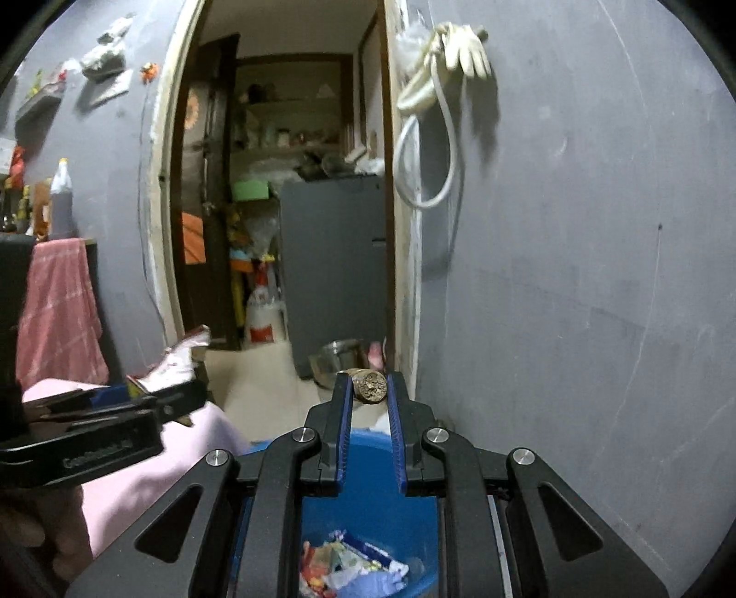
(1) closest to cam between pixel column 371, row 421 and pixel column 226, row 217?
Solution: pixel column 371, row 421
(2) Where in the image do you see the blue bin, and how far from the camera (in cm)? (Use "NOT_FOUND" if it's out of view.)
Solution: column 368, row 460, 34.4cm
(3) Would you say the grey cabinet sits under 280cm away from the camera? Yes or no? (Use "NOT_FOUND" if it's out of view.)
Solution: yes
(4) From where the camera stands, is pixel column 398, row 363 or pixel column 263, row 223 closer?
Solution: pixel column 398, row 363
